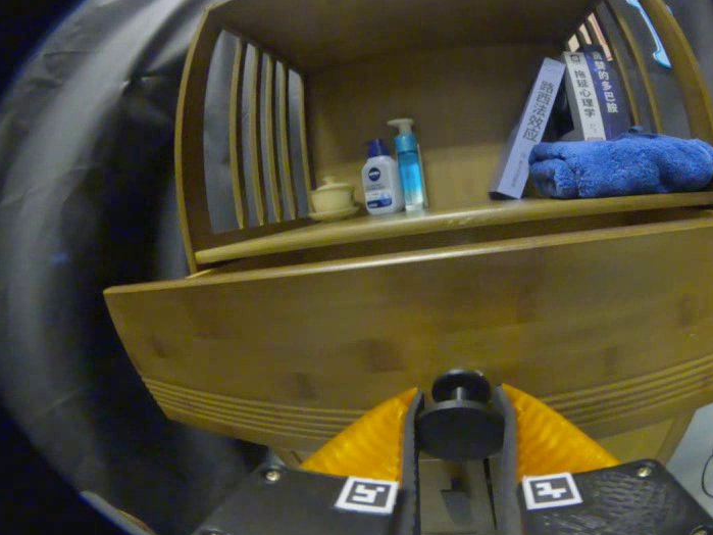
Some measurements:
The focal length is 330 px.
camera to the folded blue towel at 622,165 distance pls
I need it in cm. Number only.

18.8

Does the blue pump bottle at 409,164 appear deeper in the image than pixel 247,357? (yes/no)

Yes

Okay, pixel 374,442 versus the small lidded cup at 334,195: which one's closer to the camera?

pixel 374,442

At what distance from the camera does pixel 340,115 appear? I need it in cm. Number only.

57.0

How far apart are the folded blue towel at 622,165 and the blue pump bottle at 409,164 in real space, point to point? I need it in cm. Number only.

34.4

